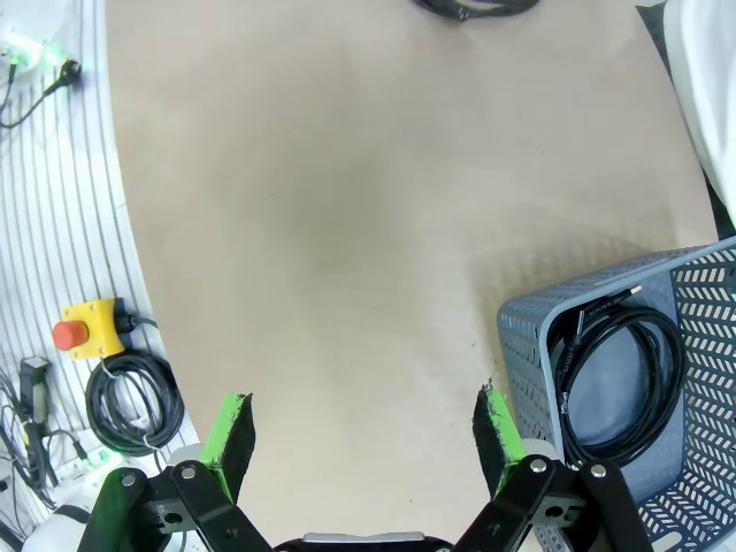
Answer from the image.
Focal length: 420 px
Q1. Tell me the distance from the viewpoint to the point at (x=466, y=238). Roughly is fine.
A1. 35 centimetres

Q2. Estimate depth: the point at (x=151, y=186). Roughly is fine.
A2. 35 centimetres

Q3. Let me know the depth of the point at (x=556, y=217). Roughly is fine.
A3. 35 centimetres

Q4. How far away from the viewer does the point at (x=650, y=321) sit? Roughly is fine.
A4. 33 centimetres

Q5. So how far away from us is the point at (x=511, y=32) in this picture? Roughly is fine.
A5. 34 centimetres

